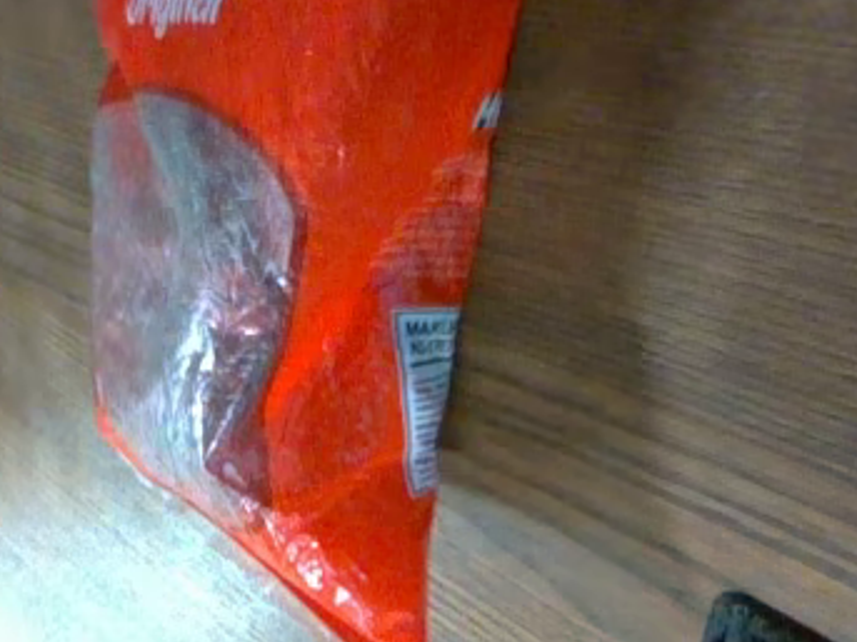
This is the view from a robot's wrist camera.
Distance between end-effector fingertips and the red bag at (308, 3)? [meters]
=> ~0.086 m
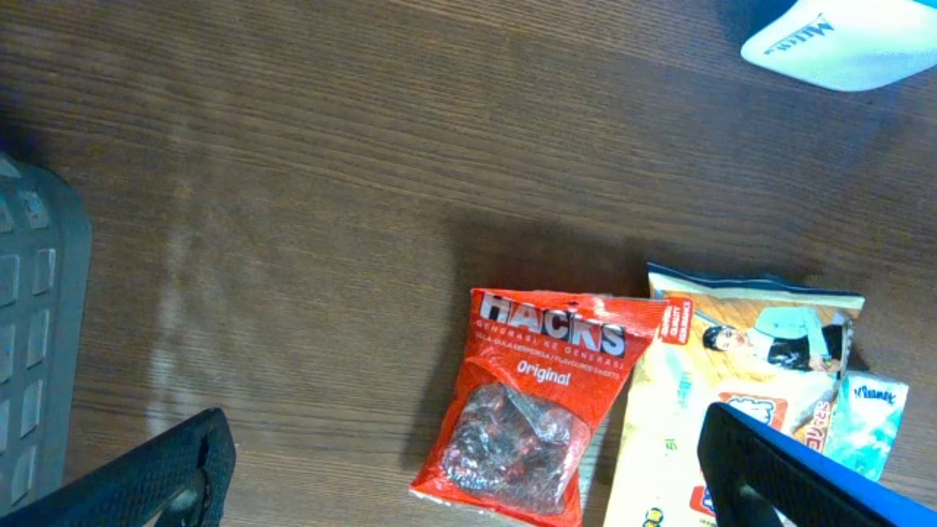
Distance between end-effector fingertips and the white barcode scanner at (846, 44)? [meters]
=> ~0.291 m
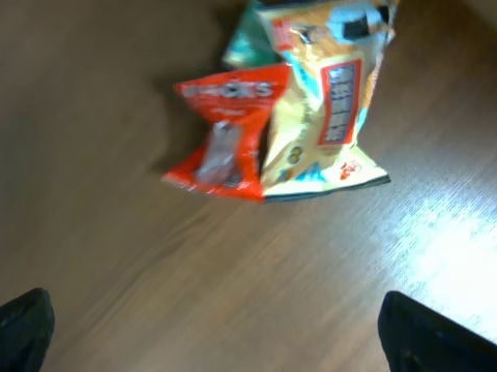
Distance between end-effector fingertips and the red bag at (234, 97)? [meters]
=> ~0.278 m
